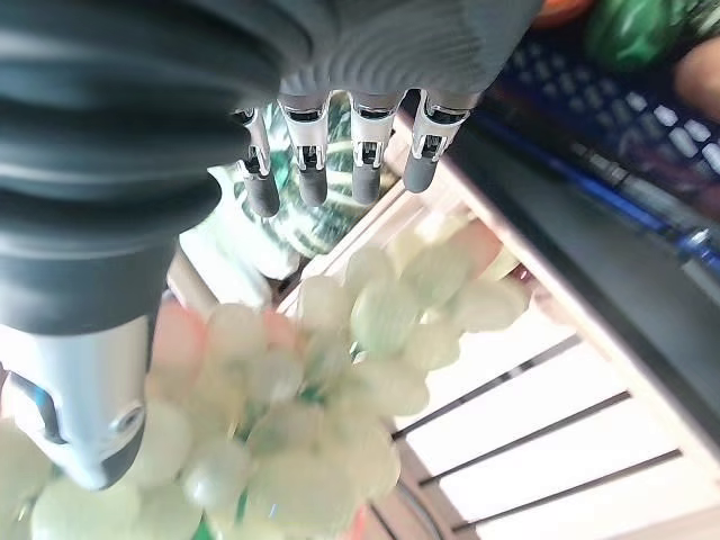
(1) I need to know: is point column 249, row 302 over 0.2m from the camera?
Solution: yep
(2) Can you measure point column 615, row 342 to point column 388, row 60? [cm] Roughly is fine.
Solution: It's about 29cm.
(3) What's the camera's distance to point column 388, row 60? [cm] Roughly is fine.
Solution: About 7cm from the camera.
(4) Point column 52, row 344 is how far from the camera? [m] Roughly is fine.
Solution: Roughly 0.05m from the viewpoint.
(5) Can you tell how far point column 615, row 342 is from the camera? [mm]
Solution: 267mm.
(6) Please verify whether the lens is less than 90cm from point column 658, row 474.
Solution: yep
